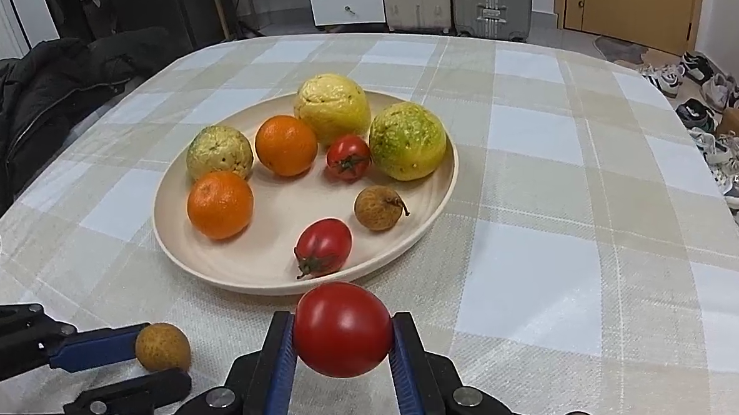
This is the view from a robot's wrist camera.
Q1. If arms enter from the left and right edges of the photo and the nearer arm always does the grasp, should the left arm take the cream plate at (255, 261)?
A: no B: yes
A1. B

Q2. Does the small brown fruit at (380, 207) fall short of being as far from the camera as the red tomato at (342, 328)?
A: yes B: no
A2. B

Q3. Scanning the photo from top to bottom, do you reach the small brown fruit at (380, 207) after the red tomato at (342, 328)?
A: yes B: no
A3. B

